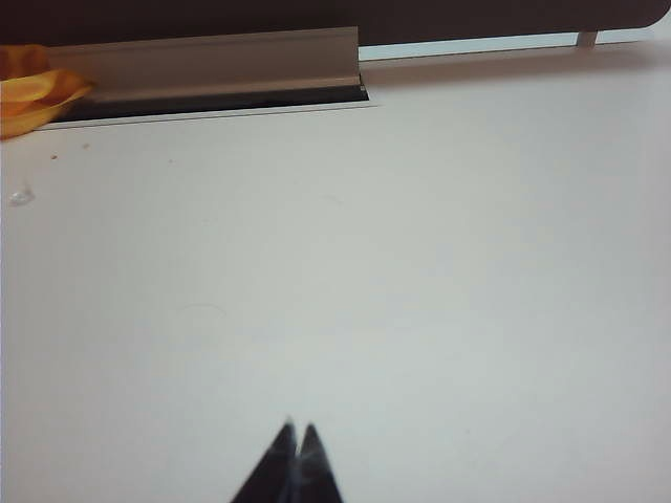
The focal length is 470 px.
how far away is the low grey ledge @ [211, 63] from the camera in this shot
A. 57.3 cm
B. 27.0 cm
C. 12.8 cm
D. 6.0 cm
A
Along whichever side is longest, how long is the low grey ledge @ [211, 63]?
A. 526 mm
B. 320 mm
B
